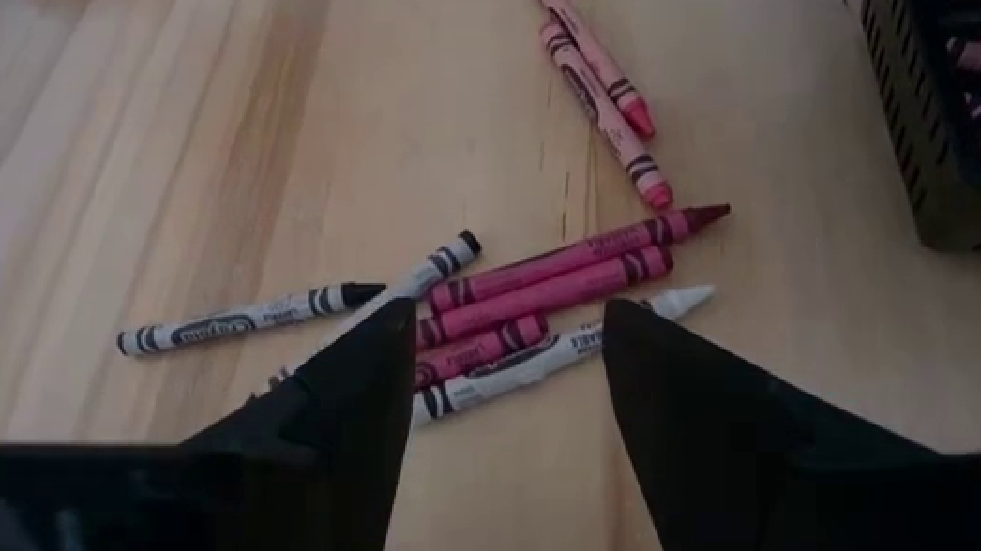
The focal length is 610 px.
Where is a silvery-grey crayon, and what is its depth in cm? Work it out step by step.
Position in the image: (329, 300)
Opposite edges: (119, 346), (385, 288)
Size in the image = sqrt((385 - 119)^2 + (346 - 288)^2) = 272 px
Real size: about 9.1 cm
Distance from the camera = focal length * real size / size in the image = 610 * 9.1 / 272 = 20.4 cm
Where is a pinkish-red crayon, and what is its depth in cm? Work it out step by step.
Position in the image: (666, 229)
Opposite edges: (429, 304), (730, 209)
Size in the image = sqrt((730 - 429)^2 + (304 - 209)^2) = 316 px
Real size: about 9.2 cm
Distance from the camera = focal length * real size / size in the image = 610 * 9.2 / 316 = 17.8 cm
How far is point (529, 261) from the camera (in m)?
0.18
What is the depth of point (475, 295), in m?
0.18
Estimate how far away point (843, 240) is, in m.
0.17
